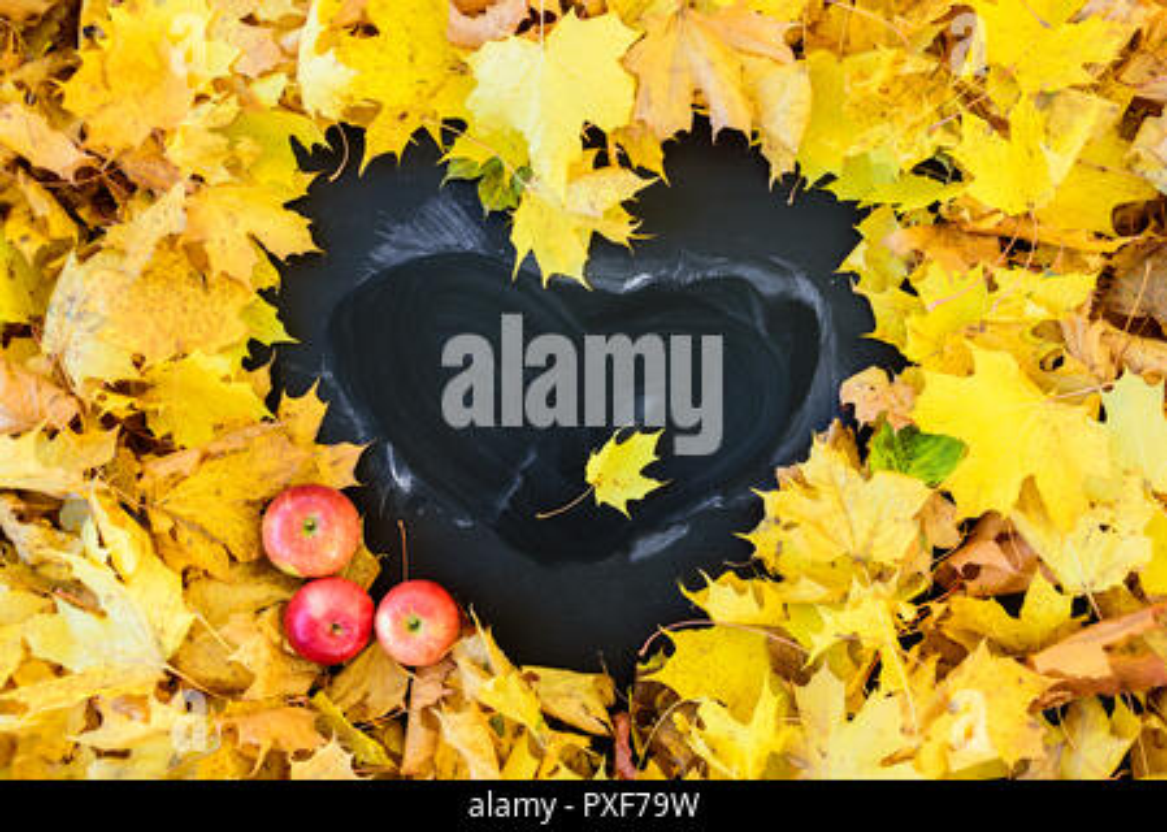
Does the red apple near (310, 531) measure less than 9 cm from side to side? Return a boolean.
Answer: True
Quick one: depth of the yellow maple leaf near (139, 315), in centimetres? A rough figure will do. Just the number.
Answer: 95
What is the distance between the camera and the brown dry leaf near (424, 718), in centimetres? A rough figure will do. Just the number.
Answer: 95
